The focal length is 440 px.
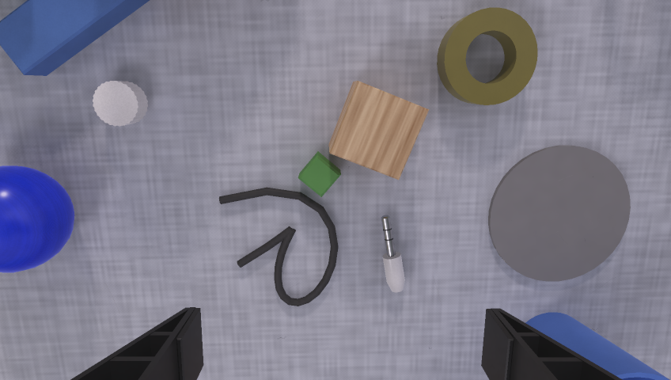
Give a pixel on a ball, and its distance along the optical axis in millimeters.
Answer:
(32, 218), 258 millimeters

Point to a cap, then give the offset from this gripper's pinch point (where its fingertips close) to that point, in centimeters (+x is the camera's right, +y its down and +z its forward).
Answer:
[119,103], offset (-13.9, -9.5, 16.1)

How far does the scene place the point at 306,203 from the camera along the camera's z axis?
310 mm

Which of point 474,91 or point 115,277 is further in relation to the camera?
point 115,277

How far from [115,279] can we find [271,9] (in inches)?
8.73

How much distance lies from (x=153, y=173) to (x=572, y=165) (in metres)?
0.29

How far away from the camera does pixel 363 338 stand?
1.118 feet

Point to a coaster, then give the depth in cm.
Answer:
[559,213], 31.8 cm

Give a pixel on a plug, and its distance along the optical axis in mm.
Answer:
(392, 259), 312 mm

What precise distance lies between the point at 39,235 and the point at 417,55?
25.9cm

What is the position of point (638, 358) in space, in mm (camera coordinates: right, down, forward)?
(240, 133, 351)

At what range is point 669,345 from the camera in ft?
1.14

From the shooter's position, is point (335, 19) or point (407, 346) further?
point (407, 346)

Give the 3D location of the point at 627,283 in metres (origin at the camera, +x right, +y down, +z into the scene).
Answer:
(0.222, 0.071, 0.336)

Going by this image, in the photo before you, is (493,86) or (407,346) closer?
(493,86)

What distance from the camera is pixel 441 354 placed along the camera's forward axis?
0.35 metres

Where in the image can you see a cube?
[320, 174]

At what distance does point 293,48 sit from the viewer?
0.29m

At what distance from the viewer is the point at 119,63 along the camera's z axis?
29.1 centimetres

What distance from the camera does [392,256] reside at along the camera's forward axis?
1.037 ft

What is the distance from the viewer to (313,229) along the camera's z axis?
32.0 centimetres

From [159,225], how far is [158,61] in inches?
4.45
